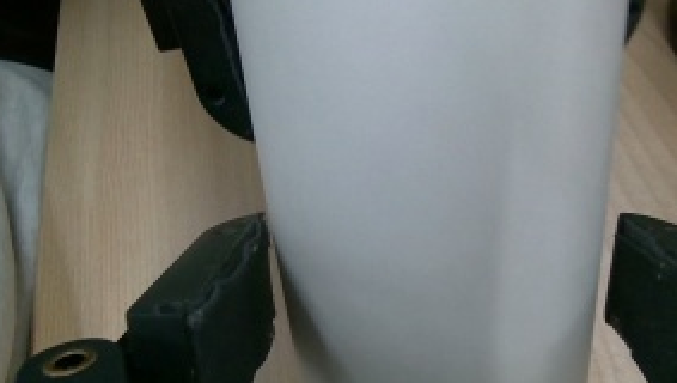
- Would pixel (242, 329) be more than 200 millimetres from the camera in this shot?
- no
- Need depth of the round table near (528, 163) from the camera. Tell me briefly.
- I don't see the round table anywhere in the frame.
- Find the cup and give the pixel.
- (431, 209)
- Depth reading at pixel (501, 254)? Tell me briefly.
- Approximately 69 millimetres.
